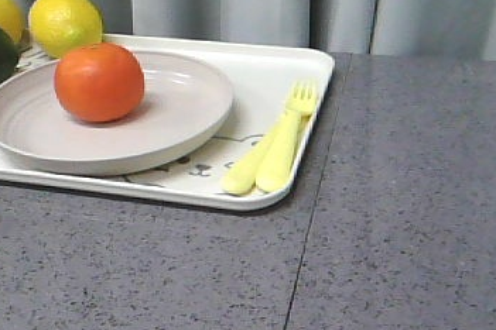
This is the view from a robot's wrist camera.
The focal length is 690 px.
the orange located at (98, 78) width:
6.9 cm
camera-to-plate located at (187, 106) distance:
58.2 cm
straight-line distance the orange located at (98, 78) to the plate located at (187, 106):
8.4 cm
